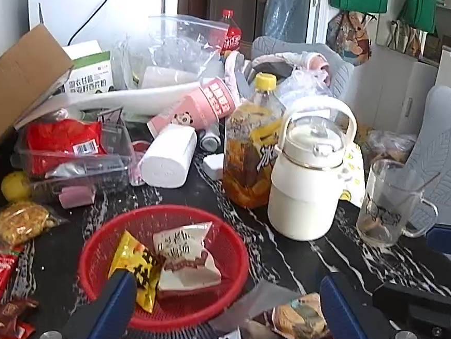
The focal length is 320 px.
For the cardboard box @ (34, 65) to get to the cream kettle-shaped jug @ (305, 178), it must be dragged across the image to the right.
In this shot, the vertical image direction of the cream kettle-shaped jug with respect to the cardboard box @ (34, 65) is down.
